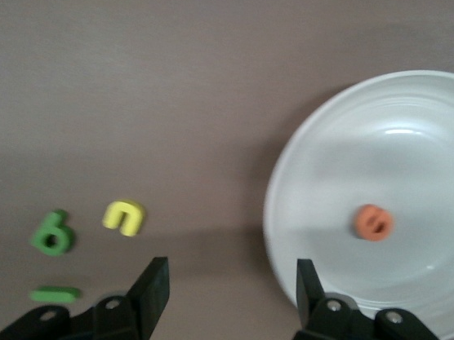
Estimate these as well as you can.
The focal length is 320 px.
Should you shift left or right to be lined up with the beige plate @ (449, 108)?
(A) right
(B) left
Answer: (A)
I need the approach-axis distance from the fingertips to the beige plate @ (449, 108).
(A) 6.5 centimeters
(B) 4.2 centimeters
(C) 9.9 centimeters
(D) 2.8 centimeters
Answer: (A)
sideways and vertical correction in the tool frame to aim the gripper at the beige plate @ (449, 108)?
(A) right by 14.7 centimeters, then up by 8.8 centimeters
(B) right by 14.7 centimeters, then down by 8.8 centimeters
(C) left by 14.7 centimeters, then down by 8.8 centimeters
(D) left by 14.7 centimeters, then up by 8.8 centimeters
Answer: (A)
